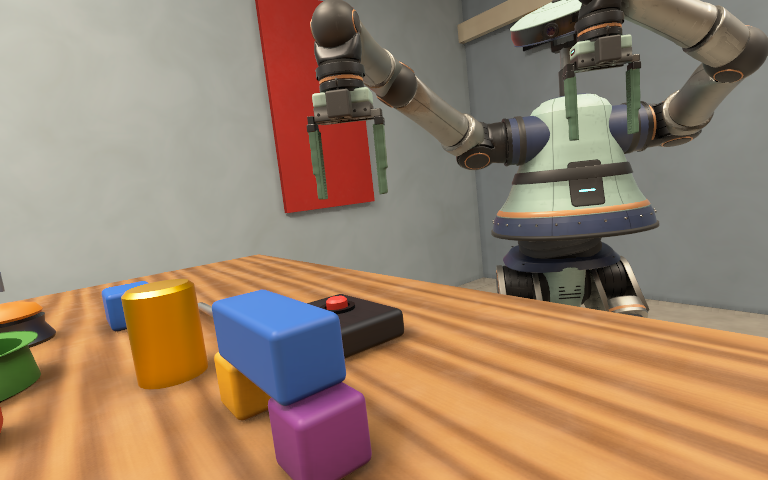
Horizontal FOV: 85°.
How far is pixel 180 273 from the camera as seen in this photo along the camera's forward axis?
1.158m

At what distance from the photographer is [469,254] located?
12.512 ft

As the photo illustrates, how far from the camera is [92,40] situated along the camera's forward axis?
204.5 cm

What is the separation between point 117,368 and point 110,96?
2.106m

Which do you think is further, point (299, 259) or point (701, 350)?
point (299, 259)

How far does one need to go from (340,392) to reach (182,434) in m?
0.159

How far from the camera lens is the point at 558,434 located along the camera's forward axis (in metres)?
0.285

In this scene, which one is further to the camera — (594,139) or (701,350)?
(594,139)

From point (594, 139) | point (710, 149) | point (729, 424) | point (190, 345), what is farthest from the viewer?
point (710, 149)

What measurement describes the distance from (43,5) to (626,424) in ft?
8.770

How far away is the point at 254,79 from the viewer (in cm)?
254.3

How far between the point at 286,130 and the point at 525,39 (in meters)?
1.906

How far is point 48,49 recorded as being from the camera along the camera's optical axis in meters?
1.945

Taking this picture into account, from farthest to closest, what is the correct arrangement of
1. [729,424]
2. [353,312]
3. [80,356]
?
[80,356], [353,312], [729,424]

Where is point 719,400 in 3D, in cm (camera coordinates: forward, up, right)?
(30.3, -11.6, 24.3)

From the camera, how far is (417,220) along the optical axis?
340.6cm

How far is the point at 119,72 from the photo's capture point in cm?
211.8

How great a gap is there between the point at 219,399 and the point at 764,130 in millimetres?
2976

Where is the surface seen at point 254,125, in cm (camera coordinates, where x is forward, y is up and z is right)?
(255.3, 69.7, -78.9)

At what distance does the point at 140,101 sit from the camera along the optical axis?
2179mm

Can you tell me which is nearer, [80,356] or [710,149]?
[80,356]

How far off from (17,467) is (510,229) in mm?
951

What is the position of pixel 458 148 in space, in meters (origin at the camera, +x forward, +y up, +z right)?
(0.987, 0.215, 0.175)
